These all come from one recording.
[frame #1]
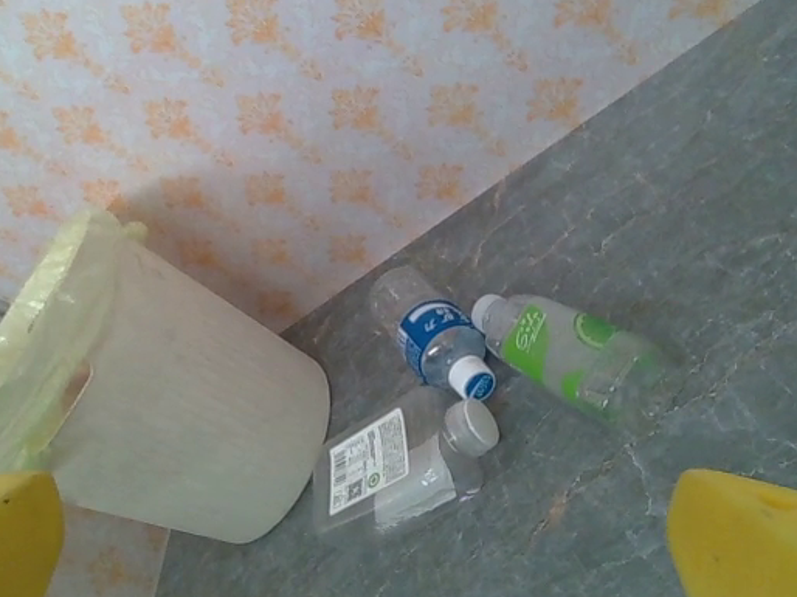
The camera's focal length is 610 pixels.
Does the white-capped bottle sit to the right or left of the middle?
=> right
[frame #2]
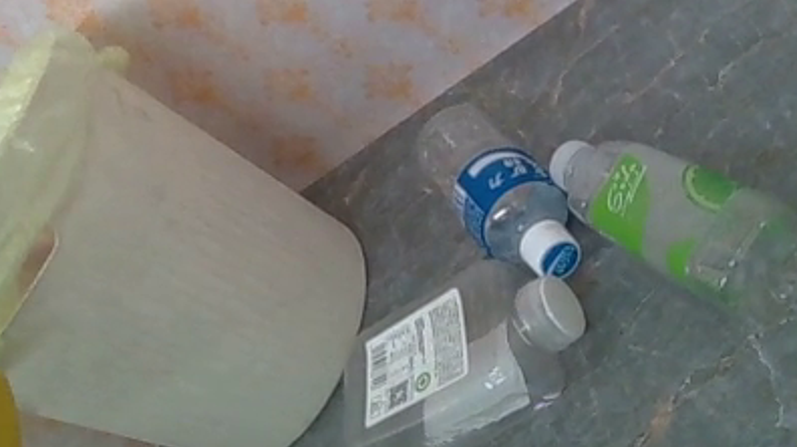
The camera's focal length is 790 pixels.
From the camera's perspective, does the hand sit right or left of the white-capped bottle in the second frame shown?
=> left
